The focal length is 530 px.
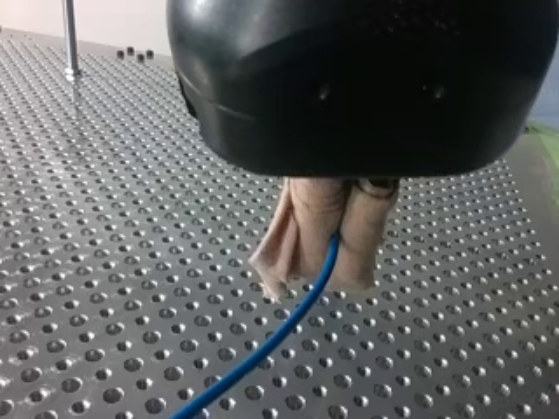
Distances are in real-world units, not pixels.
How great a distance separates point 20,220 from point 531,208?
408mm

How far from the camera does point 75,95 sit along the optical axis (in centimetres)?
59.6

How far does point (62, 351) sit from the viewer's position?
0.260m

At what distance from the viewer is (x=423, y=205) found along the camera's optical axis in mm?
445

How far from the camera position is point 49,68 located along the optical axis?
2.193ft

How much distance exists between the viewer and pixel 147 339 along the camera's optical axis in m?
0.276

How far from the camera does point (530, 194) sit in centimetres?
49.1

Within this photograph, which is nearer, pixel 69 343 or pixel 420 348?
pixel 69 343

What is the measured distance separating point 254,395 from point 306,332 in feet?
0.167

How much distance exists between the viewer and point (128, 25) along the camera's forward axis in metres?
1.230

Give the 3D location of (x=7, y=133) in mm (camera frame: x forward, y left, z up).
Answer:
(485, 240, 67)

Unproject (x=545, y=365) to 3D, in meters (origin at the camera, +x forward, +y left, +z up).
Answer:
(0.285, -0.147, -0.086)

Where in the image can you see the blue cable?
(276, 341)

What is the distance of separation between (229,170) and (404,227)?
159mm

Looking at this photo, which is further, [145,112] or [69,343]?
[145,112]

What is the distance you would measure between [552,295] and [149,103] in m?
0.449

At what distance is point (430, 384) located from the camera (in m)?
0.263

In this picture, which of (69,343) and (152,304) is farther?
(152,304)
